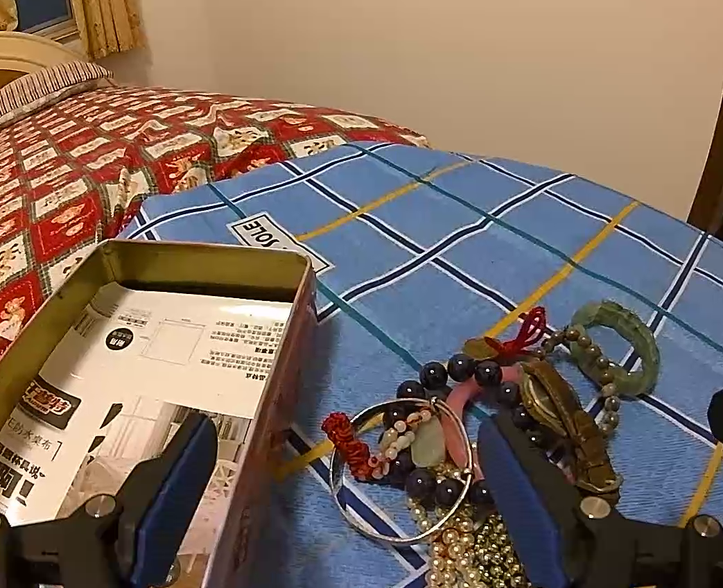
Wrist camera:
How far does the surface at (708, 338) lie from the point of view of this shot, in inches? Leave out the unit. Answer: 8.7
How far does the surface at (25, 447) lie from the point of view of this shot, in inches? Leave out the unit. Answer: 6.4
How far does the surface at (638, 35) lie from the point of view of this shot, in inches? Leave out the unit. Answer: 32.1
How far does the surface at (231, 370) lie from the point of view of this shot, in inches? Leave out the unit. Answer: 8.8
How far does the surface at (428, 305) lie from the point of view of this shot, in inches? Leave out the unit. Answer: 10.5
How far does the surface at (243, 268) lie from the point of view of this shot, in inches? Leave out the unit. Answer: 9.8
